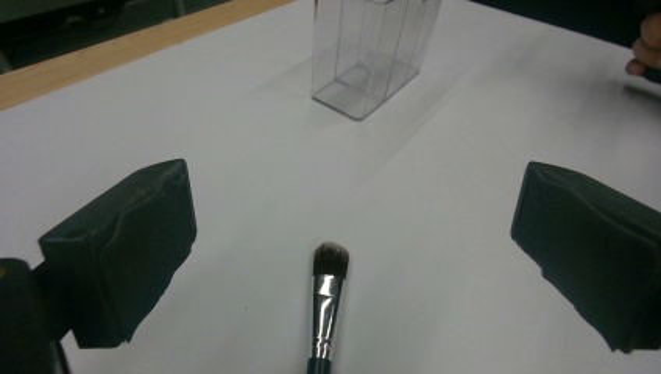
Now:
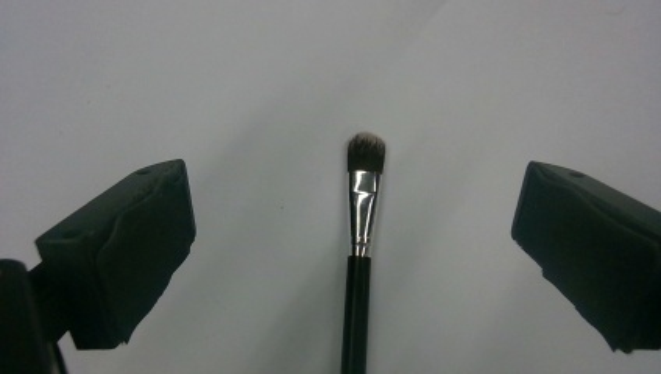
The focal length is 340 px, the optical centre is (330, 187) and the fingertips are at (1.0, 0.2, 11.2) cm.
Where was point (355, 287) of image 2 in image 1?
out of view
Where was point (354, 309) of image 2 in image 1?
out of view
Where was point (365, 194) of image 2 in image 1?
[328, 297]
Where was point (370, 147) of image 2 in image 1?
[334, 254]
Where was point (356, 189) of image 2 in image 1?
[320, 291]
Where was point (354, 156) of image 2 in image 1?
[320, 262]
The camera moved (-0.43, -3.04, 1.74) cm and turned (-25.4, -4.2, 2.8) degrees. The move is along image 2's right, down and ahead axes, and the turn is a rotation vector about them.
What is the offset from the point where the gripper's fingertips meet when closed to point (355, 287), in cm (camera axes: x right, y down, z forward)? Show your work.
Match in image 1: out of view, so can't triangulate
Estimated depth ≈ 16.8 cm
Right of the camera = (x - centre x) × depth / focal length = (355 - 330) × 16.8 / 340 = 1.2 cm
Down from the camera = (y - centre y) × depth / focal length = (287 - 187) × 16.8 / 340 = 4.9 cm
Offset = (right, down, depth) - fingertips = (1.2, 4.9, 16.8) - (1.0, 0.2, 11.2) = (0.2, 4.7, 5.6) cm
Between the fingers? no
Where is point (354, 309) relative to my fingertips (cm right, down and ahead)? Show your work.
Match in image 1: out of view, so can't triangulate
Estimated depth ≈ 16.5 cm
Right of the camera = (x - centre x) × depth / focal length = (354 - 330) × 16.5 / 340 = 1.2 cm
Down from the camera = (y - centre y) × depth / focal length = (309 - 187) × 16.5 / 340 = 5.9 cm
Offset = (right, down, depth) - fingertips = (1.2, 5.9, 16.5) - (1.0, 0.2, 11.2) = (0.2, 5.7, 5.3) cm
Between the fingers? no
